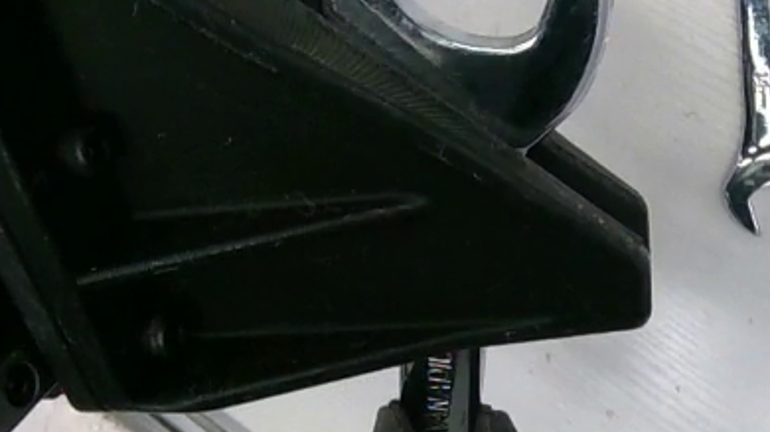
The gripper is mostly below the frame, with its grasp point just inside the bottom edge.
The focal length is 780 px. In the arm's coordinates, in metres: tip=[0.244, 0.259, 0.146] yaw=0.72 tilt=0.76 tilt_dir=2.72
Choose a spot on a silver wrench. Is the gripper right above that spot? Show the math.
Silver wrench: at (528, 77)
Going straight down, the gripper lands at: (601, 304)
Offset right in the image ≈ 0.022 m (measured parallel to the ground, though from here the point appears left of the landing spot)
Offset up in the image ≈ 0.060 m
Image right, in the arm's axes = (cos(yaw), sin(yaw)) = (cos(0.72), sin(0.72)) = (0.752, 0.659)
Image up, in the arm's axes = (-sin(yaw), cos(yaw)) = (-0.659, 0.752)
Move = offset right * image right + offset up * image up = 0.022 * (0.752, 0.659) + 0.060 * (-0.659, 0.752) = (-0.023, 0.060) m
Goal = tip + move = (0.244, 0.259) + (-0.023, 0.060) = (0.221, 0.319) m
Distance to move = sqrt((-0.023)^2 + 0.060^2) = 0.064 m
Lined up (within 0.02 m)? 0.064 >= 0.02, so no
